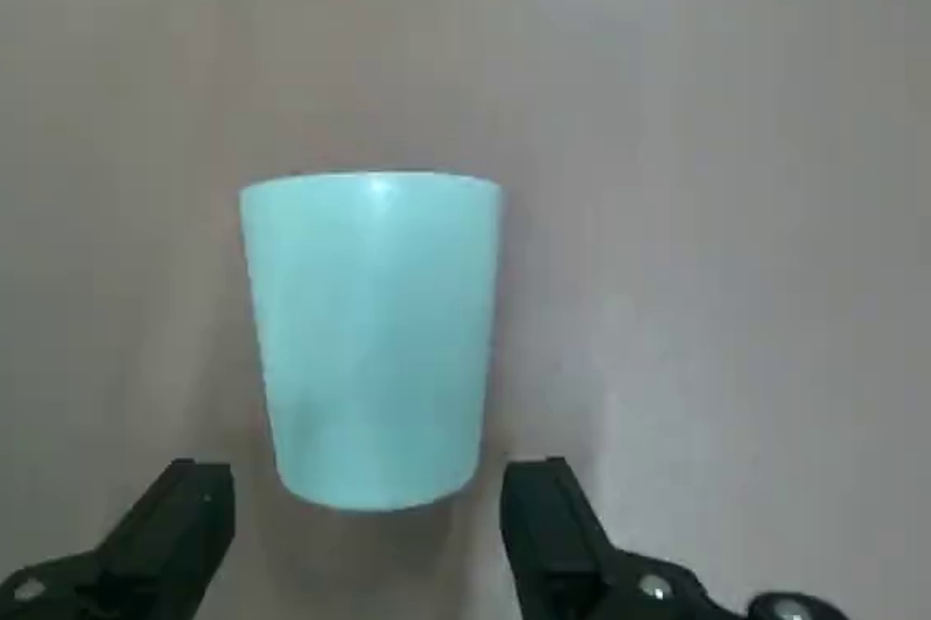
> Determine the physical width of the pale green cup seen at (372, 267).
Maybe 6.1cm.
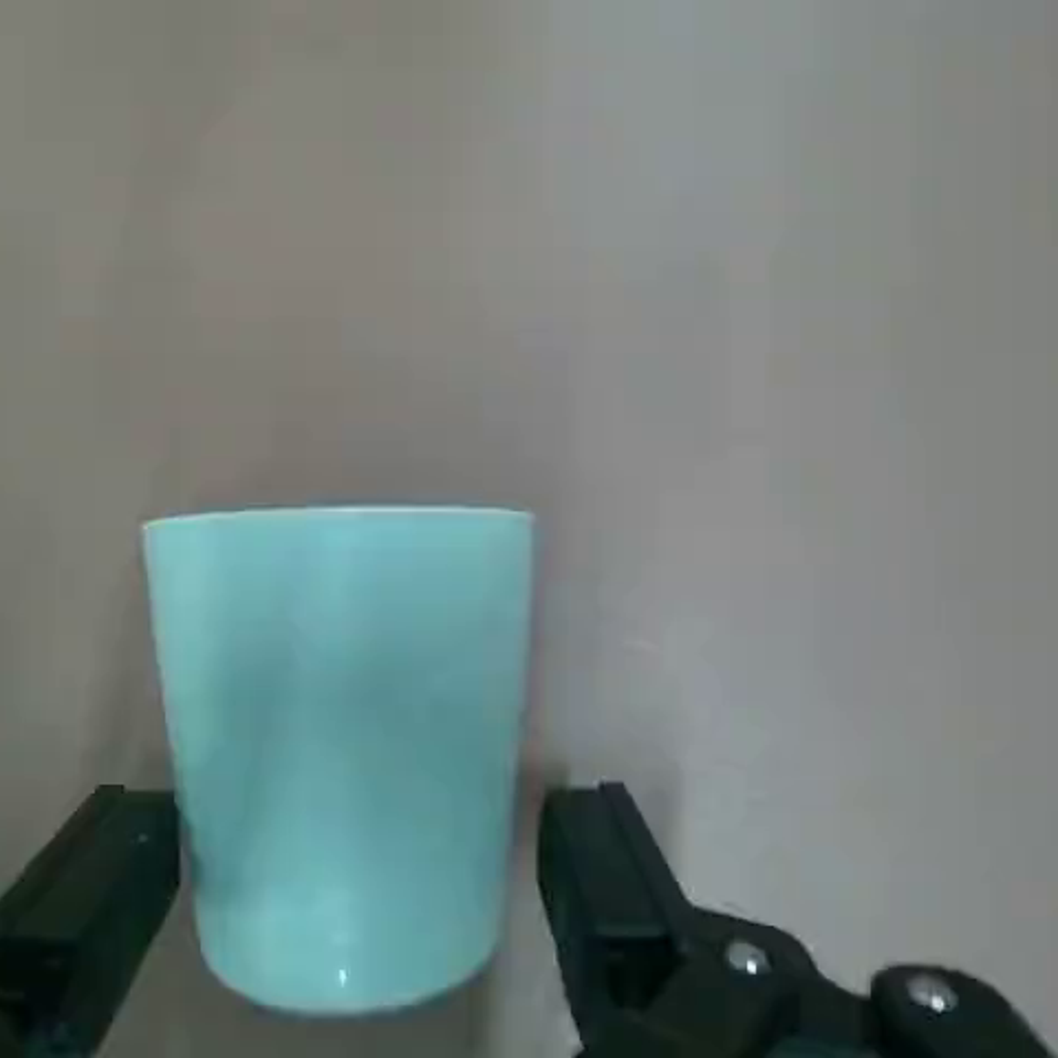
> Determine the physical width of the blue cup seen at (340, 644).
Maybe 5.9cm.
